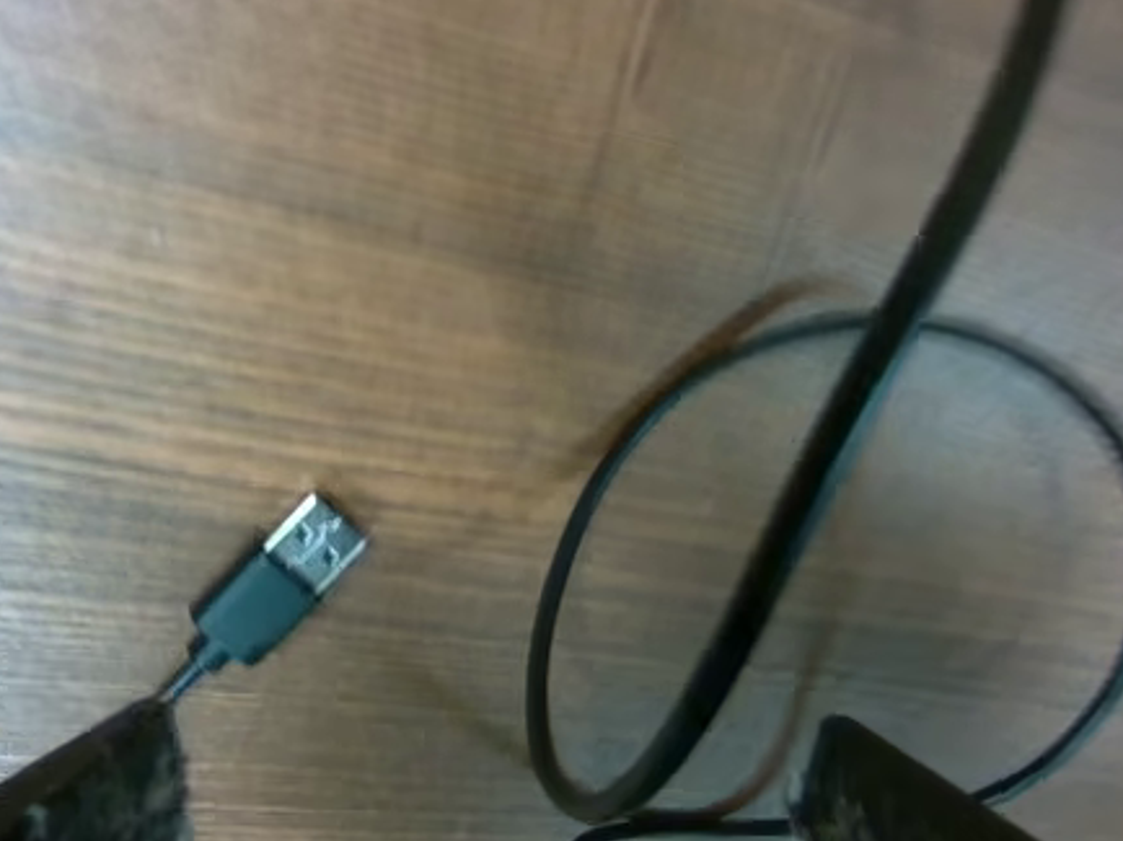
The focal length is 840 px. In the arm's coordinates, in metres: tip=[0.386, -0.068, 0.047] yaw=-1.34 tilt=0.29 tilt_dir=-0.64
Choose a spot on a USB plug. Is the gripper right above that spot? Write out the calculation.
USB plug: pixel (265, 593)
Going straight down, the gripper lands at: (425, 554)
Error right in the picture ~ -0.028 m
Error up in the picture ~ -0.004 m
Picture right, in the arm's axes = (cos(yaw), sin(yaw)) = (cos(-1.34), sin(-1.34)) = (0.229, -0.973)
Picture up, in the arm's axes = (-sin(yaw), cos(yaw)) = (0.973, 0.229)
Move = error right * picture right + error up * picture up = -0.028 * (0.229, -0.973) + (-0.004) * (0.973, 0.229) = (-0.010, 0.026) m
Goal = tip + move = (0.386, -0.068) + (-0.010, 0.026) = (0.376, -0.042) m
Distance to move = sqrt((-0.010)**2 + 0.026**2) = 0.028 m
Lined up (within 0.02 m)? 0.028 >= 0.02, so no
